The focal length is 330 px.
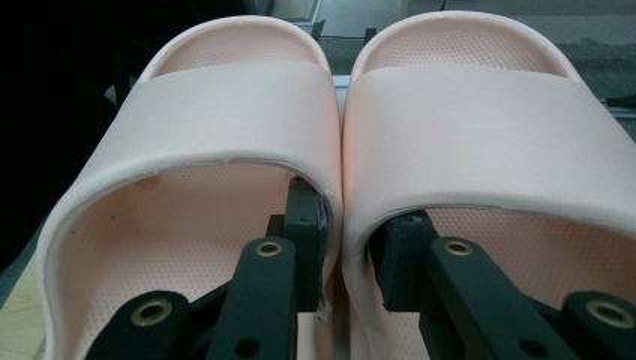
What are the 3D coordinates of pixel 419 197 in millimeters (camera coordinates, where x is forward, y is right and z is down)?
(74, 23, 4)

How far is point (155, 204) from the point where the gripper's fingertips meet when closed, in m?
0.095

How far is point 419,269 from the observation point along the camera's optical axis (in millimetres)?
76

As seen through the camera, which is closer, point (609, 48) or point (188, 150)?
point (188, 150)

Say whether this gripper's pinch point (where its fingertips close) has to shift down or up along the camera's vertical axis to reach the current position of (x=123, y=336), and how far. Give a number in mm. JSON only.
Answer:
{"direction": "down", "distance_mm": 18}

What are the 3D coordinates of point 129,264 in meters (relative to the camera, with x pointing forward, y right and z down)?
(0.125, -0.073, 0.033)

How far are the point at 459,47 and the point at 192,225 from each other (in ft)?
0.482

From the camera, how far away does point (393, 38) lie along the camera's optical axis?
0.145 meters

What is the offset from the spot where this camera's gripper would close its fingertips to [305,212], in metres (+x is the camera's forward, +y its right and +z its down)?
(-0.030, -0.012, 0.002)

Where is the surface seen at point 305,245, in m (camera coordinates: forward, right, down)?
(0.079, -0.003, 0.016)

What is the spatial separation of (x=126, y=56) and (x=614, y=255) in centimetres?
162.0

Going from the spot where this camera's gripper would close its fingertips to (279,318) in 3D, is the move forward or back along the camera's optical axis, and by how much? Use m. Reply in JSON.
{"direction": "back", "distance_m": 0.061}

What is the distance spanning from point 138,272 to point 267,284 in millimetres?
92

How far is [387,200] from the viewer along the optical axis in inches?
3.06

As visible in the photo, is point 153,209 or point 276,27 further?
point 276,27

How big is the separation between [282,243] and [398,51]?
0.372 feet

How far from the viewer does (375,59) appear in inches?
5.78

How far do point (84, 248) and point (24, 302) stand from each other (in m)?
0.377

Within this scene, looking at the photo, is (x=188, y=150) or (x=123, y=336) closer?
(x=123, y=336)

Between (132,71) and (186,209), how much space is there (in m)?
1.513

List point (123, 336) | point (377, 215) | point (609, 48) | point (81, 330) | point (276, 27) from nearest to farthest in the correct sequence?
1. point (123, 336)
2. point (377, 215)
3. point (81, 330)
4. point (276, 27)
5. point (609, 48)

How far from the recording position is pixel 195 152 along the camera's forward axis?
8.1 cm

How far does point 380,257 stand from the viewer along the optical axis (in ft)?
0.269

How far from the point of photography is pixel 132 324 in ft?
0.174

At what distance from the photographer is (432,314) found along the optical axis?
0.070 m

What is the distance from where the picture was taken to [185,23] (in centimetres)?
133.7

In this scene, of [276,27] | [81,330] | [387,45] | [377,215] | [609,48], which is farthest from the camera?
[609,48]
